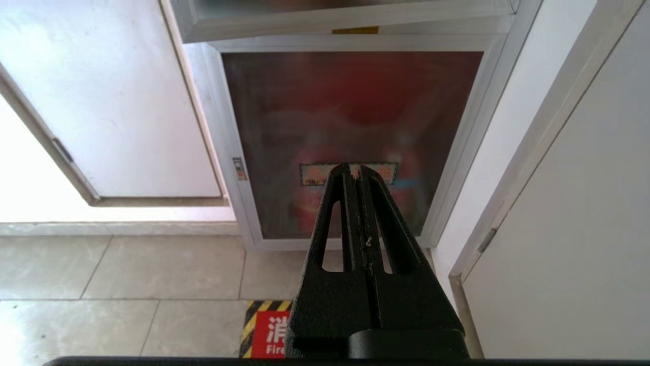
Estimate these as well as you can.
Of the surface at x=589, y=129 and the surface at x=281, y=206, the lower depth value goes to the surface at x=589, y=129.
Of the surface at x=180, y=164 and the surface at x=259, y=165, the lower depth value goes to the surface at x=259, y=165.
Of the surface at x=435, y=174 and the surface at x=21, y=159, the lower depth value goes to the surface at x=435, y=174.
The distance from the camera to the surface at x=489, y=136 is 83.5 centimetres.
